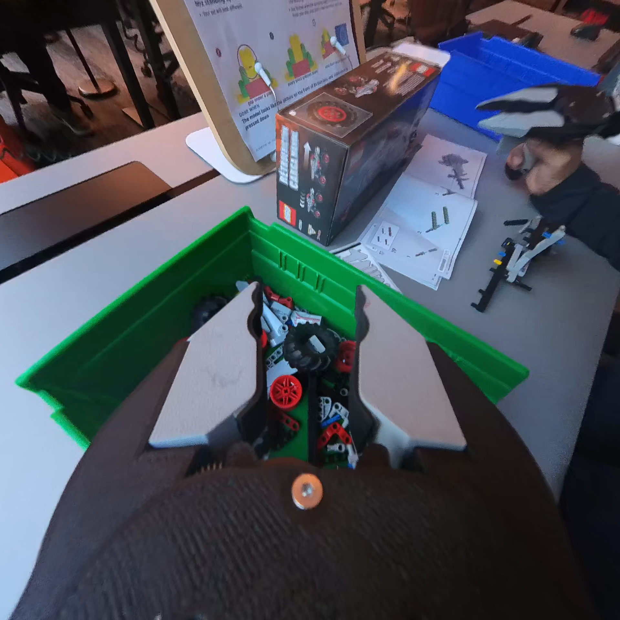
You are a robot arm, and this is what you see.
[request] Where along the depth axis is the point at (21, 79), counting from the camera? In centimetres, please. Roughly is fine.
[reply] It's 146 centimetres away.
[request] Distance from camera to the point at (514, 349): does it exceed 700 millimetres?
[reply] nope
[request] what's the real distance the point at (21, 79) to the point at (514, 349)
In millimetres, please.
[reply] Somewhere around 2563 millimetres.
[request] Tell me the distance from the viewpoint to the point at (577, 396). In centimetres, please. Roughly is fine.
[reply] That's 30 centimetres.
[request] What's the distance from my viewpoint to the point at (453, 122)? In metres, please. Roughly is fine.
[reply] The point at (453, 122) sits about 0.59 metres away.
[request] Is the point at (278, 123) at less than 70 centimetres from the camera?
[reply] yep
